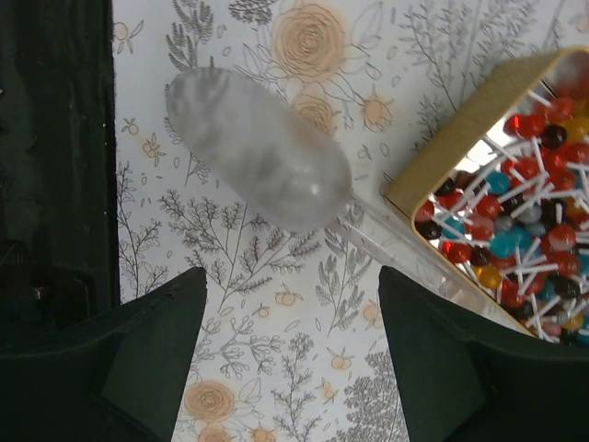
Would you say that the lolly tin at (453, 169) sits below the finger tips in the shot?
No.
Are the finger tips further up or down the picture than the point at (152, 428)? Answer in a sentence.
The finger tips are further up in the picture.
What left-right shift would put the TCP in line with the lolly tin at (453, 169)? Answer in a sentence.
I'd say 79 mm right.
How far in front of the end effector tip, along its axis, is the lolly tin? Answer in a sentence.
The lolly tin is 53 mm ahead.
